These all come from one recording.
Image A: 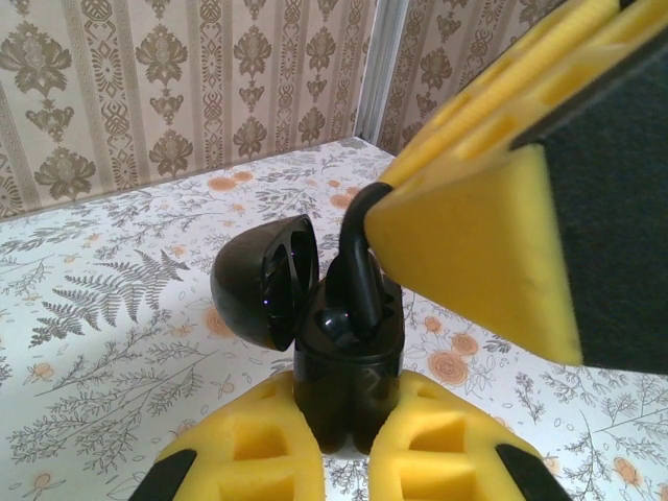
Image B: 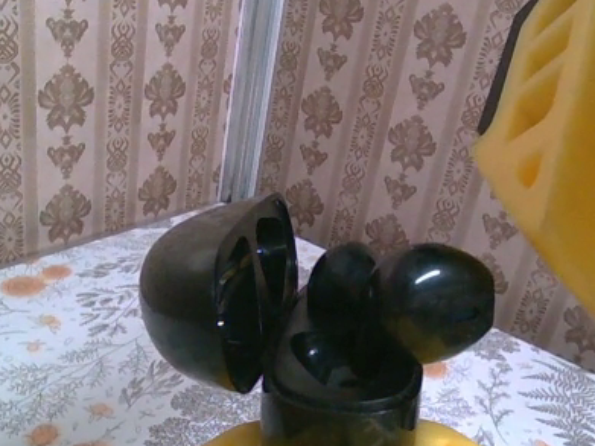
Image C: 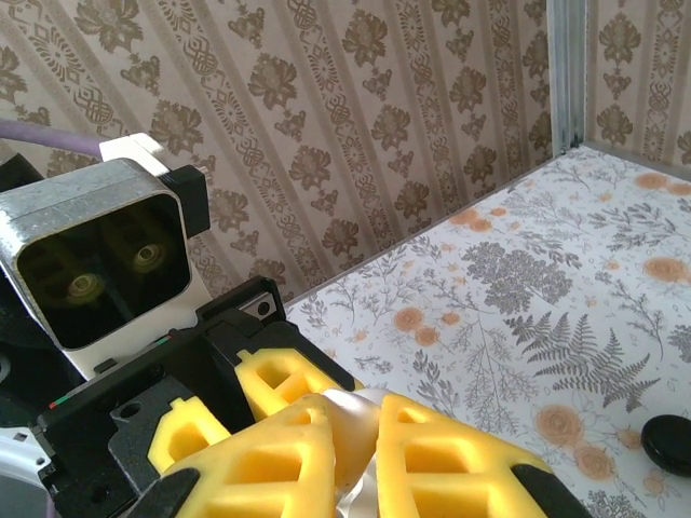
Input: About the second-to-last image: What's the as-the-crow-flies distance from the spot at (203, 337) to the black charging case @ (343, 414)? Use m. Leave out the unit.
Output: 0.018
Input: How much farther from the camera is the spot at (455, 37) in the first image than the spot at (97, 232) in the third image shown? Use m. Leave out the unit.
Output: 0.587
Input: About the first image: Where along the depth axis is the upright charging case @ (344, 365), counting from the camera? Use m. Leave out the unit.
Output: 0.066
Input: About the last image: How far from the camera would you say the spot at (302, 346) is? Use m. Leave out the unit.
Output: 0.144
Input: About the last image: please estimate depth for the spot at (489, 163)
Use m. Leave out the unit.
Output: 0.762
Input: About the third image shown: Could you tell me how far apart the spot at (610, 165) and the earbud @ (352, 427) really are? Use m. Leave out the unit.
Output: 0.724
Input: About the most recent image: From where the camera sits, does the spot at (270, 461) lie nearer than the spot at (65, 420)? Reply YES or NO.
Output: YES
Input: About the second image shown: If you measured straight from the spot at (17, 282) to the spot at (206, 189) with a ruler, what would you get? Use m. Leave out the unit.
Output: 0.353
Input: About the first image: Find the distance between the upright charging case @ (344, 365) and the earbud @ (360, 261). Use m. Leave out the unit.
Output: 0.021
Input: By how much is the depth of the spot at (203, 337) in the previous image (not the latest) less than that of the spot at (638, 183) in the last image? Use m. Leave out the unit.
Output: 0.538
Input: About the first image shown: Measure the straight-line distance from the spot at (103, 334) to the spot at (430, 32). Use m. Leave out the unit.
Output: 0.698
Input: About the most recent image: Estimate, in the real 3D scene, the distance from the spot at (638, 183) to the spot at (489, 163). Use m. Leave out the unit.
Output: 0.237
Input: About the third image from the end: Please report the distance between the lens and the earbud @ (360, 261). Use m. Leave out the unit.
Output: 0.079
